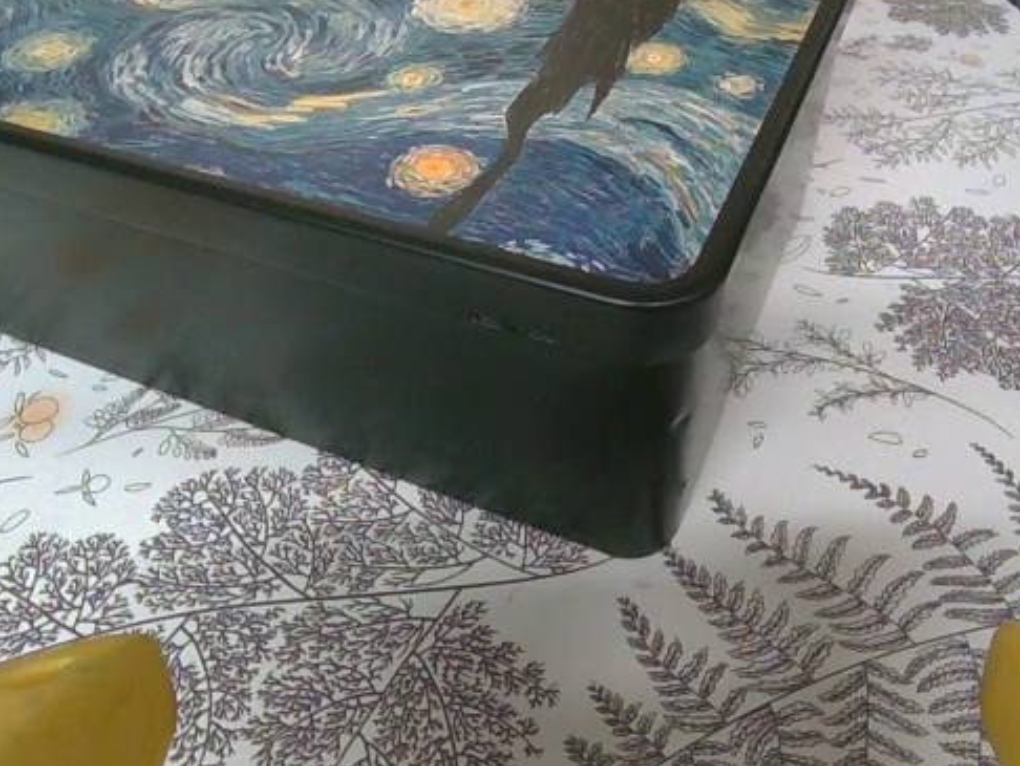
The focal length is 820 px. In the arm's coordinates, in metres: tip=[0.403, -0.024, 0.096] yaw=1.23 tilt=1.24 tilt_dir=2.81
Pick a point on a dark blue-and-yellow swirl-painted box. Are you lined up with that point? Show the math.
Dark blue-and-yellow swirl-painted box: at (395, 168)
Where the gripper would land, going straight down: below the image
Error right in the image ≈ -0.033 m
Error up in the image ≈ 0.097 m
Image right, in the arm's axes = (cos(yaw), sin(yaw)) = (cos(1.23), sin(1.23)) = (0.334, 0.942)
Image up, in the arm's axes = (-sin(yaw), cos(yaw)) = (-0.942, 0.334)
Move = error right · image right + error up · image up = -0.033 · (0.334, 0.942) + 0.097 · (-0.942, 0.334) = (-0.102, 0.001) m
New position = tip + move = (0.403, -0.024) + (-0.102, 0.001) = (0.301, -0.023) m
Length of the move = √((-0.102)² + 0.001²) = 0.102 m
Lined up (within 0.02 m)? 0.102 ≥ 0.02, so no
